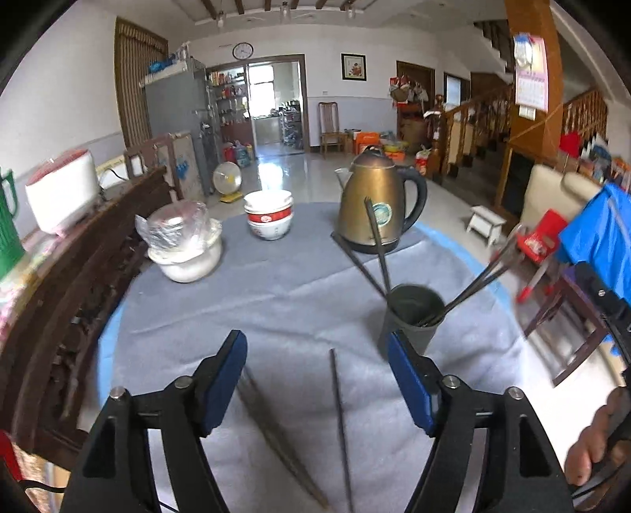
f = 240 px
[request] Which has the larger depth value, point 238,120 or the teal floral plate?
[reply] No teal floral plate visible.
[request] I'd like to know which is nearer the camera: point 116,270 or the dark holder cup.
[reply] The dark holder cup.
